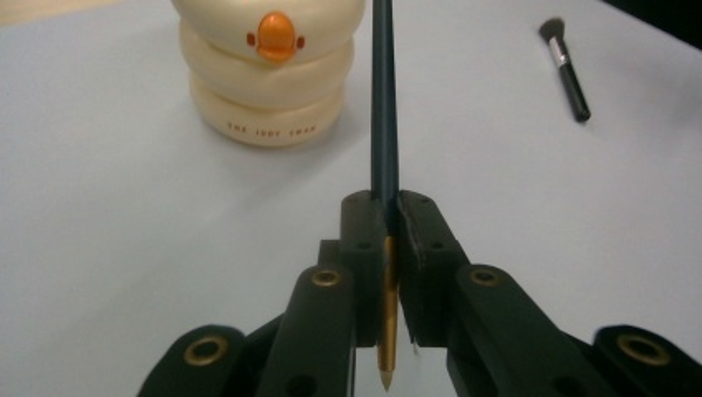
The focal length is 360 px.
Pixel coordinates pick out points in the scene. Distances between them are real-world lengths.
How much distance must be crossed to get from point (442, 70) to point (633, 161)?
0.179 metres

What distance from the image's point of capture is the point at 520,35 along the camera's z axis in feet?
1.258

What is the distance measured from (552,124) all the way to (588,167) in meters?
0.048

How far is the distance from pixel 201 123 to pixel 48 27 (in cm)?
14.2

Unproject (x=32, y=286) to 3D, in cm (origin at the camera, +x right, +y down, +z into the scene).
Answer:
(-14.8, 4.1, 16.6)

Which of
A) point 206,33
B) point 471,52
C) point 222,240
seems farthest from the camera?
point 471,52

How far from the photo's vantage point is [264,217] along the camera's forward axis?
0.681 feet

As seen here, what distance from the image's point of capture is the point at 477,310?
0.062 metres

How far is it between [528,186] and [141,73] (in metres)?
0.288

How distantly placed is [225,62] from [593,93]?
0.345m

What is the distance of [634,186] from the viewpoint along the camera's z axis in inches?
11.23

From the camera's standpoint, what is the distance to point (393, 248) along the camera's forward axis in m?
0.087

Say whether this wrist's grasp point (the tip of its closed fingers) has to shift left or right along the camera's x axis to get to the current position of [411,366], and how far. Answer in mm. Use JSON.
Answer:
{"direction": "right", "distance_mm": 20}

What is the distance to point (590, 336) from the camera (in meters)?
0.205

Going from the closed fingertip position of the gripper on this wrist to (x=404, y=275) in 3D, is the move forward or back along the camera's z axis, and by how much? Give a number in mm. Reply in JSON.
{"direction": "back", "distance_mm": 30}

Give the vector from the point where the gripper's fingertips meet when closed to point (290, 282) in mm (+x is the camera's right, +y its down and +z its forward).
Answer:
(-42, 36, 76)

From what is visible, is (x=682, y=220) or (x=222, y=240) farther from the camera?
(x=682, y=220)

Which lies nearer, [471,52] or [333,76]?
[333,76]

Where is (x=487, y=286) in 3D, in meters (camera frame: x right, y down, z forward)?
(0.026, 0.017, 0.068)

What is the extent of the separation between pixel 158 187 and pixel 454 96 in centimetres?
23.5

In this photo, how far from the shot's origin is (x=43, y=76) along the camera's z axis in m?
0.232

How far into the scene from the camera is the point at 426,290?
76 mm

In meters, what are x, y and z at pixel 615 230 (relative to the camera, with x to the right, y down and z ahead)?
(0.188, 0.023, 0.254)

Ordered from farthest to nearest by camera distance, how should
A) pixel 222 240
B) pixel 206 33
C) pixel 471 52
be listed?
pixel 471 52 → pixel 222 240 → pixel 206 33

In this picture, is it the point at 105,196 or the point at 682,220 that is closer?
the point at 105,196

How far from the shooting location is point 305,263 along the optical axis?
197mm

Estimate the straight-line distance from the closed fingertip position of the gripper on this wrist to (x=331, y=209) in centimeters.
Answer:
10.8
